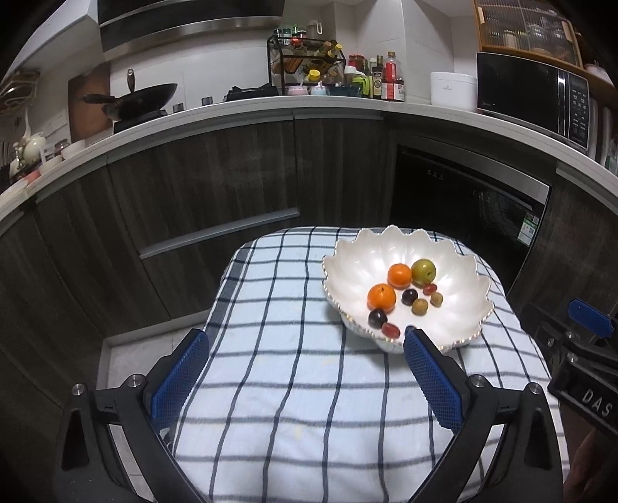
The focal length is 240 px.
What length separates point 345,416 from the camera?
0.233 m

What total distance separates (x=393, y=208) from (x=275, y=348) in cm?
81.2

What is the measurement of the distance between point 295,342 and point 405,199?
29.52 inches

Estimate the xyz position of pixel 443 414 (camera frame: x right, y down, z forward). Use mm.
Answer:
(50, 55, 63)

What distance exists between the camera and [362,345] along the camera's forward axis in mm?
319

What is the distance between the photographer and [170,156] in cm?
54.6

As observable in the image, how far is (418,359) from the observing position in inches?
3.61

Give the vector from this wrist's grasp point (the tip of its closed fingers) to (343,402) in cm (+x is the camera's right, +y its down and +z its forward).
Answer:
(4.5, 13.2, 11.7)

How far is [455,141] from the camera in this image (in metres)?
0.539

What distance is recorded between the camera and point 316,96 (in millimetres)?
594

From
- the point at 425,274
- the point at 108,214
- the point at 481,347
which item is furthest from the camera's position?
the point at 108,214

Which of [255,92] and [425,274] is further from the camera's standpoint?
[255,92]

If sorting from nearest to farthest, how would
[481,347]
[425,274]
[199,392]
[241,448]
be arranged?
1. [241,448]
2. [199,392]
3. [481,347]
4. [425,274]

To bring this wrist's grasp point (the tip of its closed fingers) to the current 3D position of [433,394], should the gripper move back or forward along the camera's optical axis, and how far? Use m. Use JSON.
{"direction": "back", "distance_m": 0.057}

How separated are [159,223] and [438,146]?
918 mm

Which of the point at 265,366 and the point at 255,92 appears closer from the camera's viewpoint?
the point at 265,366

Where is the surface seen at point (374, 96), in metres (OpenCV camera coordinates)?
(0.300, -0.732, 0.818)

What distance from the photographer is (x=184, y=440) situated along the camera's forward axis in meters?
0.196

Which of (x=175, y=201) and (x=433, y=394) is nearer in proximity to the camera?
(x=433, y=394)

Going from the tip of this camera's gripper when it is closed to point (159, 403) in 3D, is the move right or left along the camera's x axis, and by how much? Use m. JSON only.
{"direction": "left", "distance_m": 0.050}

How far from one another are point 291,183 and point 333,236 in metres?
0.307

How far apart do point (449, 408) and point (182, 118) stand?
2.358ft

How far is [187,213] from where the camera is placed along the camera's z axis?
664 mm

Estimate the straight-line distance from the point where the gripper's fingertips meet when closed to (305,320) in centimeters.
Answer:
23.4

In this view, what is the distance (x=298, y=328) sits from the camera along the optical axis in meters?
0.347

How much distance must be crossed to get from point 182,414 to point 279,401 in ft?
0.415

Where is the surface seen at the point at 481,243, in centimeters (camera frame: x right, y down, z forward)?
(53.0, -6.1, 57.4)
